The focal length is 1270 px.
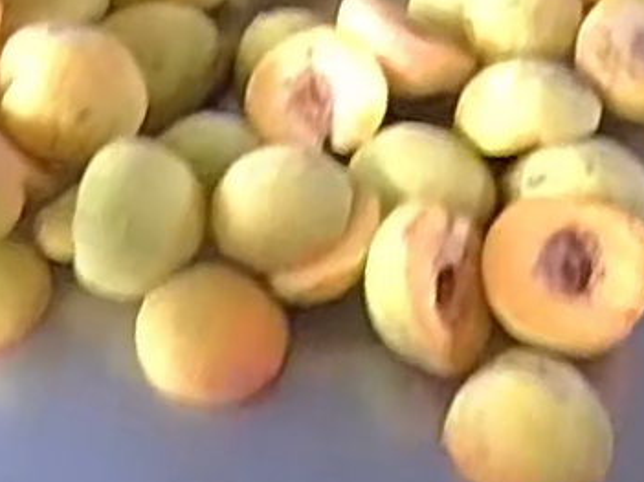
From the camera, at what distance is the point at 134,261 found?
1.661 ft

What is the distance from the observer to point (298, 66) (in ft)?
1.82

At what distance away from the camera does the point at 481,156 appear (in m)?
0.54

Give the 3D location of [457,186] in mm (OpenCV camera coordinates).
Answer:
(54, -22, 510)

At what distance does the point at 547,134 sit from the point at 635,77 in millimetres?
53

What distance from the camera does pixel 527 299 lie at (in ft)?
1.59

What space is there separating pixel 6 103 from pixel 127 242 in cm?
8.0

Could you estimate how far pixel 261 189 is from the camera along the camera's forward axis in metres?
0.50

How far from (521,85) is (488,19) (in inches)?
1.77

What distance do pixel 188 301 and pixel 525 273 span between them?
132 mm

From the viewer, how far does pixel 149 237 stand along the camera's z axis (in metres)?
0.51

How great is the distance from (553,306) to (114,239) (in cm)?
17.1

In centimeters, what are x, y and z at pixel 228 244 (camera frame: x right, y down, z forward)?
(-3.7, 0.1, 50.4)

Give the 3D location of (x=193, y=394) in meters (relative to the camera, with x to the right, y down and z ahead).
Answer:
(-0.050, 0.060, 0.502)

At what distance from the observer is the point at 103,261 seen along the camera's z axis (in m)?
0.50

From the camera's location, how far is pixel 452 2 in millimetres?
589

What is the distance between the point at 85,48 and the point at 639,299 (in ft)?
0.81

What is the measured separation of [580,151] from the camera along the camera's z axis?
1.780 feet
